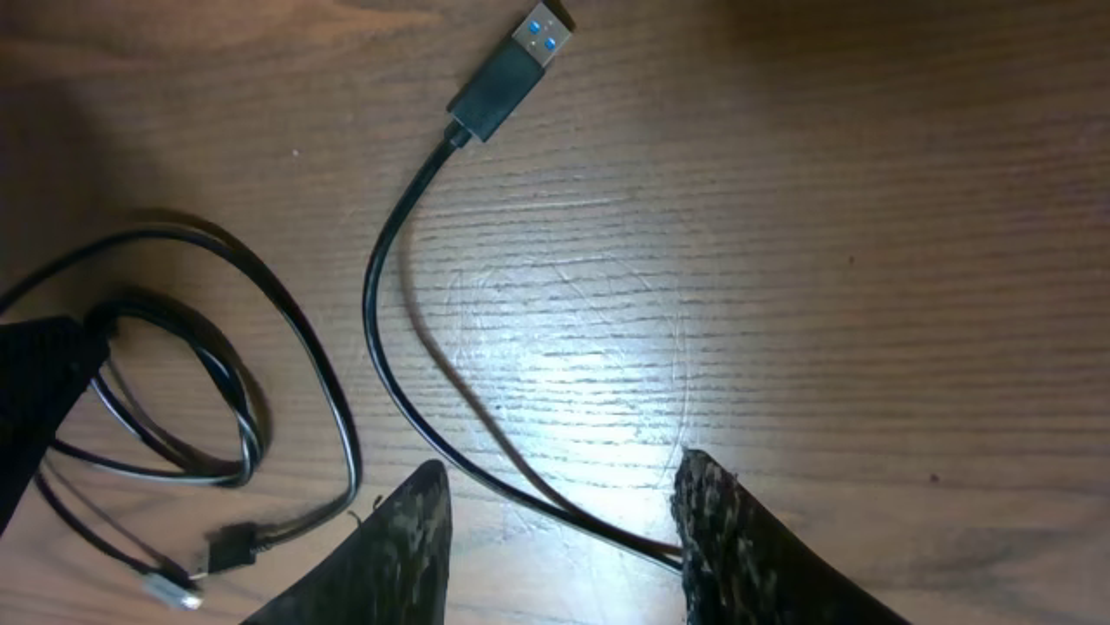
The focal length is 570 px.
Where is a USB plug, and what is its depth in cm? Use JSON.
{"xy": [510, 72], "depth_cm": 16.2}
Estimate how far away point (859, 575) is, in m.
0.21
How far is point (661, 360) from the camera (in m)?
0.19
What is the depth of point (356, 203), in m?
0.19
